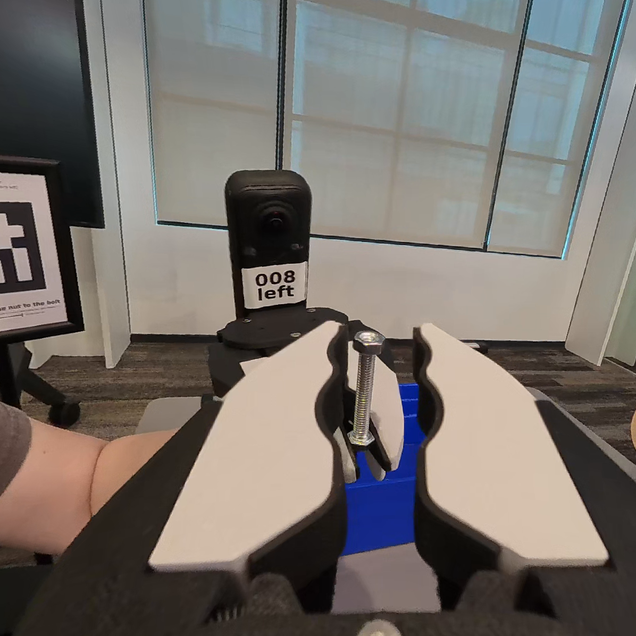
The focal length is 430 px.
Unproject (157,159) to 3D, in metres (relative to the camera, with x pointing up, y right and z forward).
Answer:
(0.905, -0.893, 2.780)

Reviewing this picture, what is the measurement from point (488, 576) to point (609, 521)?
0.077 ft

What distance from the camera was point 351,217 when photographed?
3.020 meters

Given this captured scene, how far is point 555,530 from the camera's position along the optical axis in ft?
0.196

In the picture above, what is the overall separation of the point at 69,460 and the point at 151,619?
412 millimetres

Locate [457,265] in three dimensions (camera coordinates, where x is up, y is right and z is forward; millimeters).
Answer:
(386, 1077, 3125)

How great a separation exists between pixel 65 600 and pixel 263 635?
0.030m

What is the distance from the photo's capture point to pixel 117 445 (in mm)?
435

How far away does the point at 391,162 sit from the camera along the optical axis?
294.7 centimetres

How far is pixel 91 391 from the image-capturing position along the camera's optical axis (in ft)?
7.639

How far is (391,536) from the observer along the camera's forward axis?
1.460 feet

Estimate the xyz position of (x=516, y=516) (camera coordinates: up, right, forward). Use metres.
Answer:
(-0.032, 0.033, 0.063)

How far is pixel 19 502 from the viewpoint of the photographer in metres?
0.379

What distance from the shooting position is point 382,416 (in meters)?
0.167

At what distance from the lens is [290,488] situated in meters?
0.074
